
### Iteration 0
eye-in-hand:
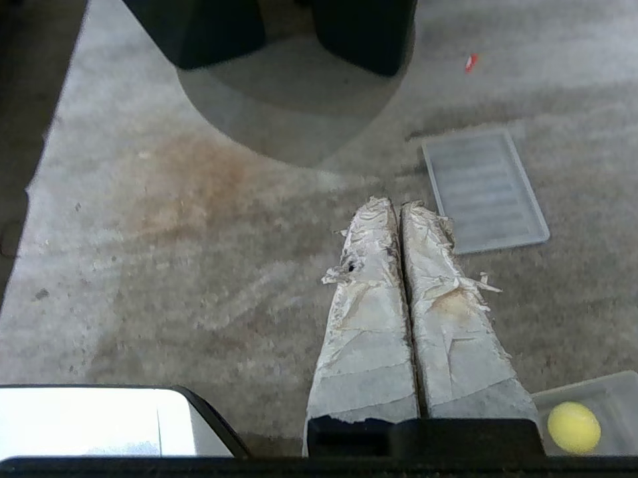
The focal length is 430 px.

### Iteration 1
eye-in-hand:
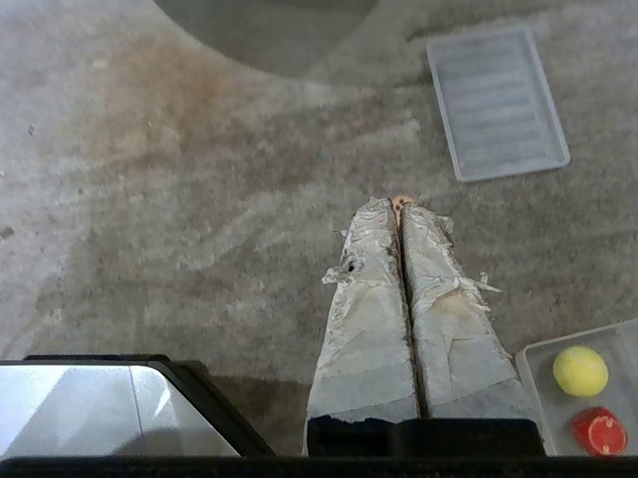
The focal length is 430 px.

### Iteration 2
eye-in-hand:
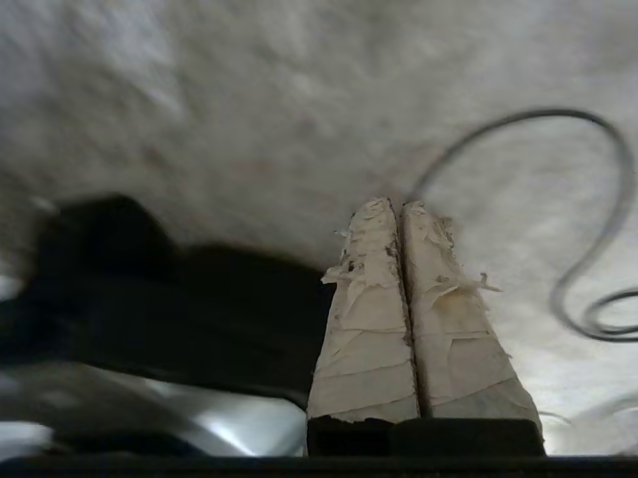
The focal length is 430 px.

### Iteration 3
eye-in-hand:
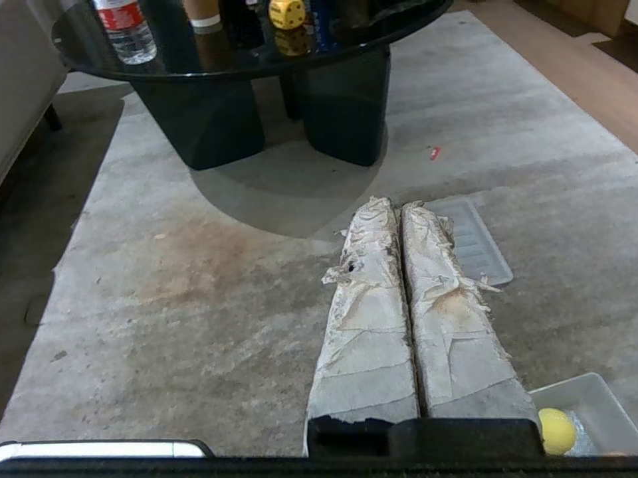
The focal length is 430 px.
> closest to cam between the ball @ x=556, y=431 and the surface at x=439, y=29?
The ball @ x=556, y=431
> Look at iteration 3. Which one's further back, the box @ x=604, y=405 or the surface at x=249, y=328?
The surface at x=249, y=328
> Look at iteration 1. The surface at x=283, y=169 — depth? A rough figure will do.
About 0.72m
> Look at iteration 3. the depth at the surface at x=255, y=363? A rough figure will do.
About 0.82m
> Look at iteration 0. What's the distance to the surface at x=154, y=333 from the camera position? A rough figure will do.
About 0.76m
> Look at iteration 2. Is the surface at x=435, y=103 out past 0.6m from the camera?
Nope
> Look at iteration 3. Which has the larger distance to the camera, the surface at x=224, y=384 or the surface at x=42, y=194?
The surface at x=42, y=194
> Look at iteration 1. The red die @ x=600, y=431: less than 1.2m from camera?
Yep
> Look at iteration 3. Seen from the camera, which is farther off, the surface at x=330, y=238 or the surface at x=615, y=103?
The surface at x=615, y=103
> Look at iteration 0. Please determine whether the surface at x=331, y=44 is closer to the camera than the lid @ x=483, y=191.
Nope
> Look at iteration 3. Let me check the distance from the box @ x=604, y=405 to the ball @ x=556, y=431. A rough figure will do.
About 0.12m
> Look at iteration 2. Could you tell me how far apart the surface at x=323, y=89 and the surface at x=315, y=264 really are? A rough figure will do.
About 0.23m
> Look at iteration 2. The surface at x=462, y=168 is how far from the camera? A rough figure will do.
About 0.44m
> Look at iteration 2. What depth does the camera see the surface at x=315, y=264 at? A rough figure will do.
About 0.55m
